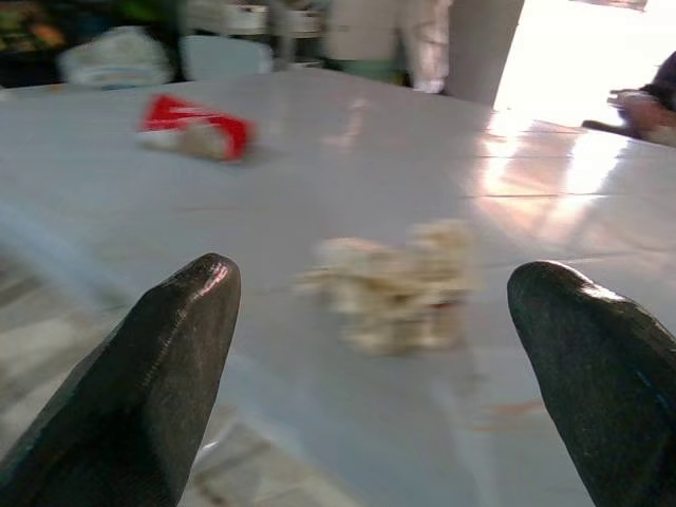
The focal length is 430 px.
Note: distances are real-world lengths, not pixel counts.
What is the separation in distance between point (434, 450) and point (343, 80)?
84.7cm

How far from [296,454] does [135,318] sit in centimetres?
13.4

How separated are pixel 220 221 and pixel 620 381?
281mm

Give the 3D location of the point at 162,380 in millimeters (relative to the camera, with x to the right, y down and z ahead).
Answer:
(-25, 20, 62)

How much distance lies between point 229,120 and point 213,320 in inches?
14.05

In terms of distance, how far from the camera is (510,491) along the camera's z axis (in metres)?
0.153

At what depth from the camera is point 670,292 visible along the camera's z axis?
29.7 centimetres

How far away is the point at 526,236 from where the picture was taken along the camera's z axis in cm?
34.7

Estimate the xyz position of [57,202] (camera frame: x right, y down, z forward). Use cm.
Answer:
(-20.3, -3.1, 31.2)

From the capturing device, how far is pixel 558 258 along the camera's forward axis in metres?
0.319

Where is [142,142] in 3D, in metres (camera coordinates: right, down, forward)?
(-0.196, -0.104, 0.432)

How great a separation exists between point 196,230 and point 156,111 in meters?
0.186

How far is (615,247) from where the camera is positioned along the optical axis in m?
0.348

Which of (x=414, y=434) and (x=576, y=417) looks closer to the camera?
(x=576, y=417)

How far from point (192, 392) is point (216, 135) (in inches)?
14.21

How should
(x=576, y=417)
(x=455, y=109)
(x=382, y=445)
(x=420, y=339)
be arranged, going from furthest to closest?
(x=455, y=109) > (x=420, y=339) > (x=382, y=445) > (x=576, y=417)

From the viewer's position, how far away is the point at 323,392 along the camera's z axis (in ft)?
0.618

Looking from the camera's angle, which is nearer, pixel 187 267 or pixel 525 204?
pixel 187 267

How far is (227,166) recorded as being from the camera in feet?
1.318

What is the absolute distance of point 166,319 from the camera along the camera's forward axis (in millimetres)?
69

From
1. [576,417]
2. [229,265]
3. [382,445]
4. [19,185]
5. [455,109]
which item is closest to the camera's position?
[576,417]

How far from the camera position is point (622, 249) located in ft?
1.133

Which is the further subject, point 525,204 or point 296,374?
point 525,204
